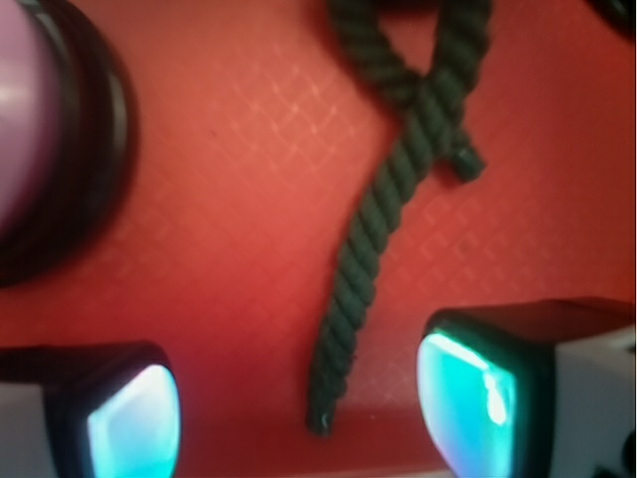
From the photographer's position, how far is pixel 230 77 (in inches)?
3.74

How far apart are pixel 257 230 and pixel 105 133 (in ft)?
0.155

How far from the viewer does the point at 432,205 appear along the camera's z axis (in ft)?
0.345

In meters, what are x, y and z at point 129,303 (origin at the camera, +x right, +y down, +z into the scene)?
(-0.052, 0.018, 0.097)

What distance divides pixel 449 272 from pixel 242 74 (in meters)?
0.090

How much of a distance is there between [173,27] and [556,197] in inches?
5.42

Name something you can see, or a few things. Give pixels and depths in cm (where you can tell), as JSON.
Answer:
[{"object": "rope", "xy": [372, 224]}, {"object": "pink button", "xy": [39, 138], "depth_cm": 6.2}]

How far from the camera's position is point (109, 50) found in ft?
0.295

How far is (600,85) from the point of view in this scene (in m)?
0.109

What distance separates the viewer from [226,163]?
97 mm

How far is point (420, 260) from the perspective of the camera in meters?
0.107

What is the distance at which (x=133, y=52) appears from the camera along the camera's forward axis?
9.1cm

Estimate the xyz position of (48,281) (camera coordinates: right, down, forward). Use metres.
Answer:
(-0.076, 0.011, 0.094)

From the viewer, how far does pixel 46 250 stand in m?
0.081

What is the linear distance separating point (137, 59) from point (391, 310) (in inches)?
4.29
